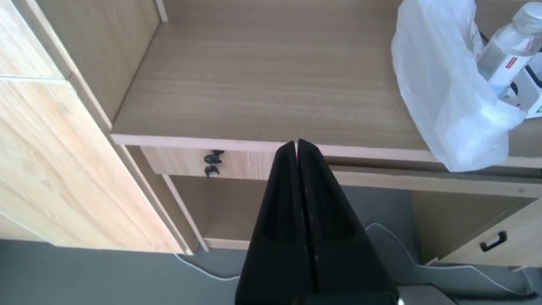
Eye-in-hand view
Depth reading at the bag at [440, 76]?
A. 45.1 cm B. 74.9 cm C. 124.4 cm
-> A
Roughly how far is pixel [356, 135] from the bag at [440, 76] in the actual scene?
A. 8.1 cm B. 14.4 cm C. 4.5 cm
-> B
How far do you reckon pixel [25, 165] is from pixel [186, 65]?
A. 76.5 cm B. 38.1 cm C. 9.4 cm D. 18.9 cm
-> B
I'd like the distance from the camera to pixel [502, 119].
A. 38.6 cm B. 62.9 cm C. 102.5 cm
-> A
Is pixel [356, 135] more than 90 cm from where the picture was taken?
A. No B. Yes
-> A
